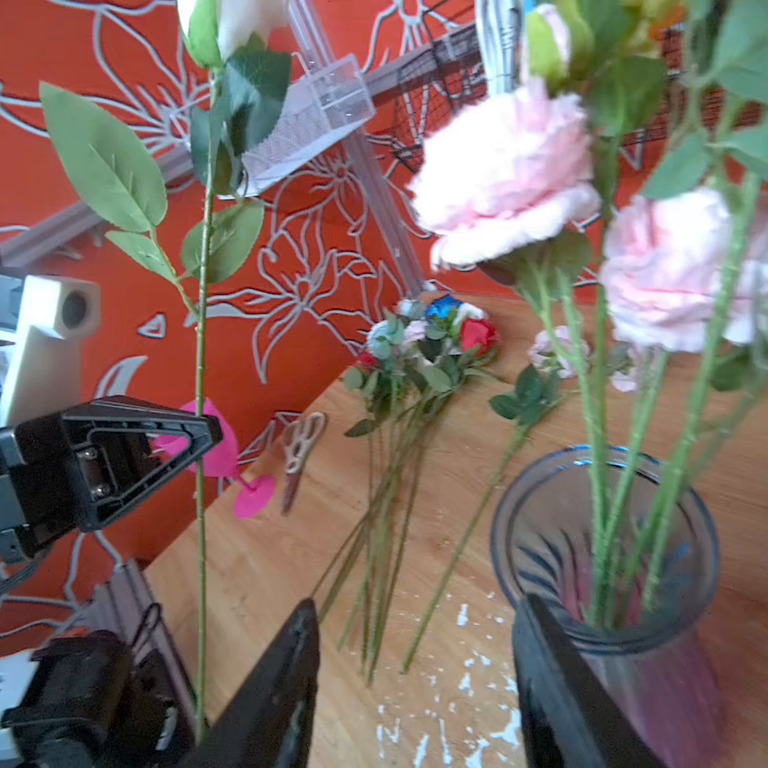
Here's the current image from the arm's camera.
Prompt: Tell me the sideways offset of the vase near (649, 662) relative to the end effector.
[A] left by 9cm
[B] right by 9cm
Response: B

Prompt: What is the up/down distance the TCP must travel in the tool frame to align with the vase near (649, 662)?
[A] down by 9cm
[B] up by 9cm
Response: A

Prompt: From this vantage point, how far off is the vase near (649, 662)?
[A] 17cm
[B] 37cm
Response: A

